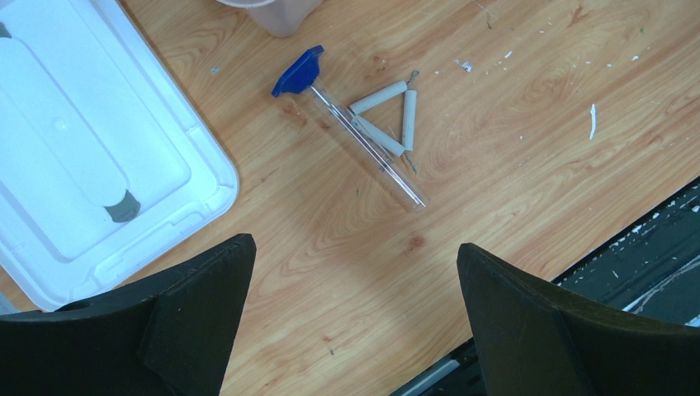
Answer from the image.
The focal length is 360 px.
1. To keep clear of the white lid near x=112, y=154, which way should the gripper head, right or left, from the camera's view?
right
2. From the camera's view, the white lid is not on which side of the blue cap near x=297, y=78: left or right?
right
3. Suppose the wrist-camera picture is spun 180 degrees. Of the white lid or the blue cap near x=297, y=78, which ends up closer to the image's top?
the white lid
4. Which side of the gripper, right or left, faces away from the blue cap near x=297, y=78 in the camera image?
right
